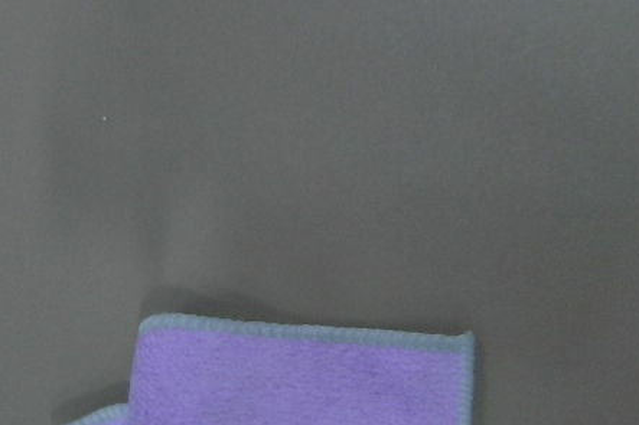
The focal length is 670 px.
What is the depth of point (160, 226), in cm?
25.6
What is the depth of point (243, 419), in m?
0.23
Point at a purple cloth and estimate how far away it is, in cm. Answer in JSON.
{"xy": [254, 414], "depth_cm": 22.9}
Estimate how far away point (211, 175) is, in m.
0.26
